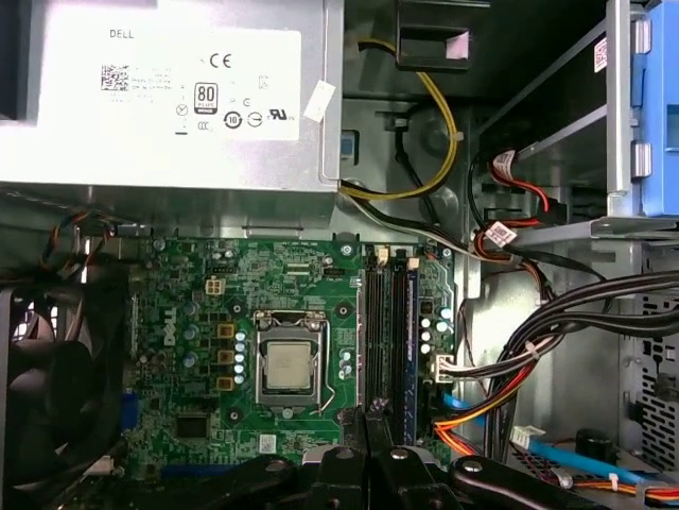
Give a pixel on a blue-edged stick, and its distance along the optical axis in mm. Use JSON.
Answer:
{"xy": [411, 339], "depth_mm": 289}

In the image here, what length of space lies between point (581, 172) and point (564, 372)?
158 millimetres

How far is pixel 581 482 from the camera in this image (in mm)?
261

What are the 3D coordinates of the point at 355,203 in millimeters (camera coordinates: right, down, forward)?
(12, -40, 294)

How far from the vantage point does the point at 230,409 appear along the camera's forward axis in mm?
295

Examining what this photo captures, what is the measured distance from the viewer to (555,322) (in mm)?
248

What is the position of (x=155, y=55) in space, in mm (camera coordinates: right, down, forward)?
(-69, -78, 158)

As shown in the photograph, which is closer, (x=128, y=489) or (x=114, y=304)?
(x=114, y=304)

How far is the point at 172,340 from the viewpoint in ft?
0.967

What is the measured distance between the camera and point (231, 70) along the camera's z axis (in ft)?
0.523

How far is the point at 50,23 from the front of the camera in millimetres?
157

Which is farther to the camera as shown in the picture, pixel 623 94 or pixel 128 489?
pixel 128 489

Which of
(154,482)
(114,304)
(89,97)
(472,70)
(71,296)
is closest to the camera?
(89,97)

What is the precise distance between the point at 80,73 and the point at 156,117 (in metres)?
0.033

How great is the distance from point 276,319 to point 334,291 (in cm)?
4.5

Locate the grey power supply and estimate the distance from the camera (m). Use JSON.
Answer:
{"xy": [159, 97], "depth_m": 0.158}

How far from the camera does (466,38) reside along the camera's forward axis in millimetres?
167

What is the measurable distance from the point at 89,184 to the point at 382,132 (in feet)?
0.708

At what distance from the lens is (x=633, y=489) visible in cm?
24.9
